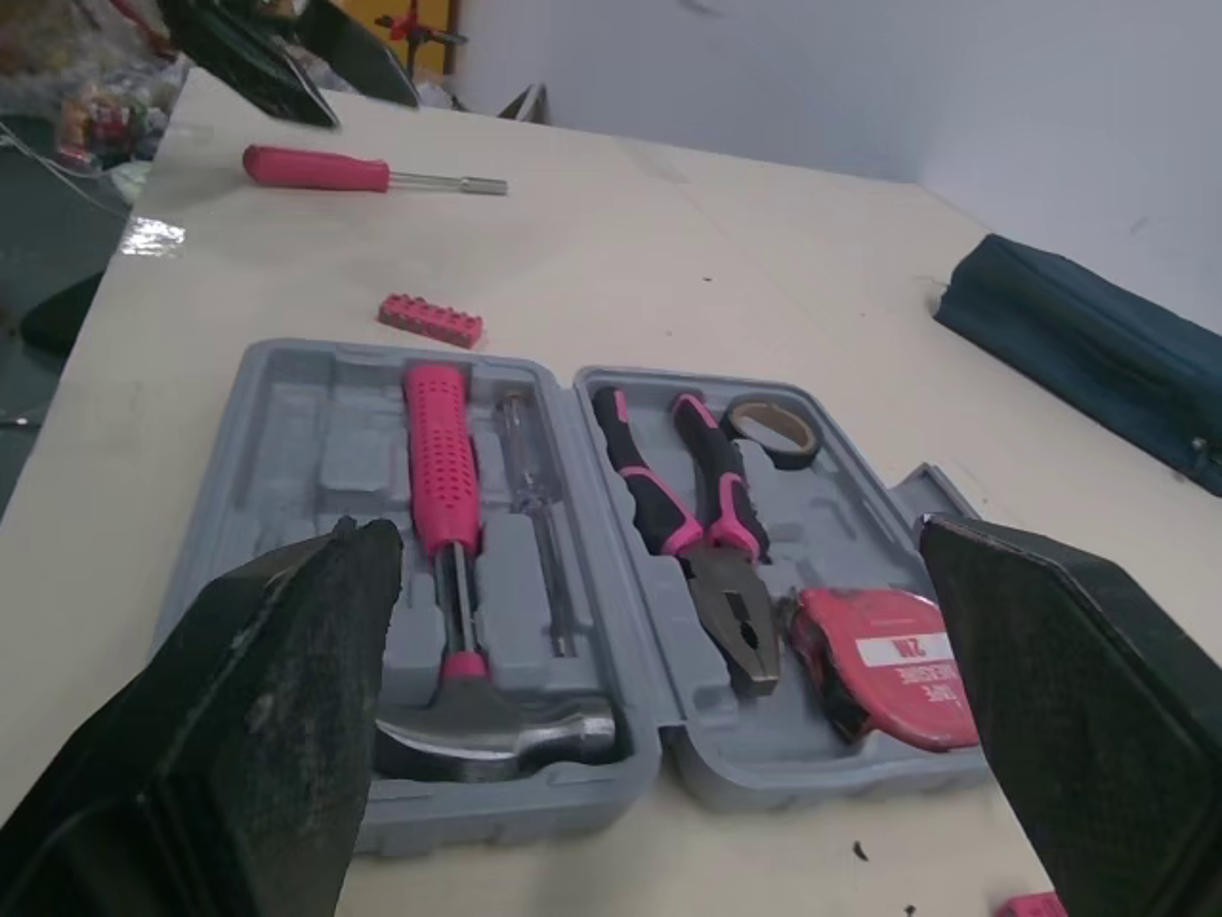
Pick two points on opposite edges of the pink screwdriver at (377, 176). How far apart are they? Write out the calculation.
True size ~ 17.2 cm
Edges: (242, 163), (506, 189)
Size in pixels = sqrt((506 - 242)**2 + (189 - 163)**2) = 265 px
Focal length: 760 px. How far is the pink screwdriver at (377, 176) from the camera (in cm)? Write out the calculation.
Depth = focal length * true size / size in pixels = 760 * 17.2 / 265 = 49.3 cm
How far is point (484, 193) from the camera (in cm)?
53.1
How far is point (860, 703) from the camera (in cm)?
21.4
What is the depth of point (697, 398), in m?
0.339
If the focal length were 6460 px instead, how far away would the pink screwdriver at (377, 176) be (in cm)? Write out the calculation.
Depth = focal length * true size / size in pixels = 6460 * 17.2 / 265 = 419.3 cm
